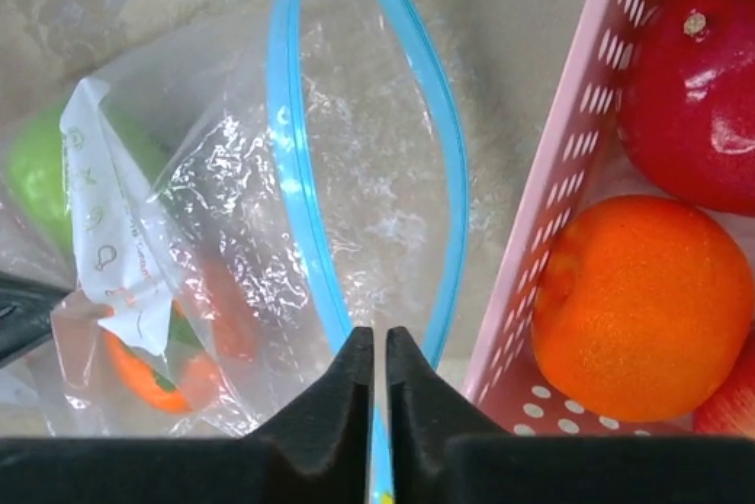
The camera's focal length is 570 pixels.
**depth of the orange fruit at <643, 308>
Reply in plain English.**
From the viewpoint of this photo, the orange fruit at <643, 308> is 17.0 cm away.

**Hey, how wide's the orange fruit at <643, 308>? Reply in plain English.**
The orange fruit at <643, 308> has a width of 6.7 cm.

